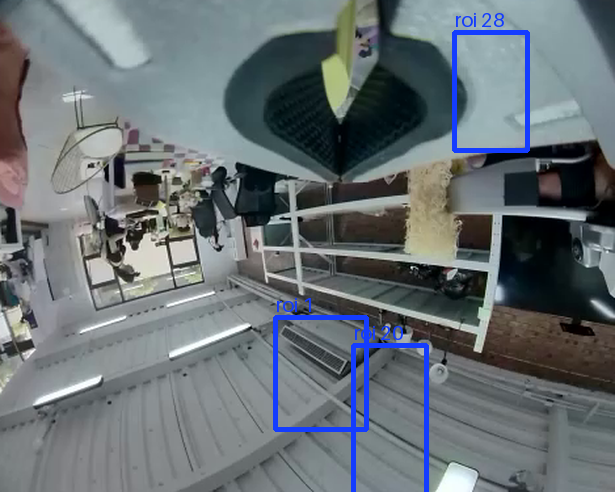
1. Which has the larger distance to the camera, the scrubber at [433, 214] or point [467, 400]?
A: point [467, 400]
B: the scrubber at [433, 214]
A
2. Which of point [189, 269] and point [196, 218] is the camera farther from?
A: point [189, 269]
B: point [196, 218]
A
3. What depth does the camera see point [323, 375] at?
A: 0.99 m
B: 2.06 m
B
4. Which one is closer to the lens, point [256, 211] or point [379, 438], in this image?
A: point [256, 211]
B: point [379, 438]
B
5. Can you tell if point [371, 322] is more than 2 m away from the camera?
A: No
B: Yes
B
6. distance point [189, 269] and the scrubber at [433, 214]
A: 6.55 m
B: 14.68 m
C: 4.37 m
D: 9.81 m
A
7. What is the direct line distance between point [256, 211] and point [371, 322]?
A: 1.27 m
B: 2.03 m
B
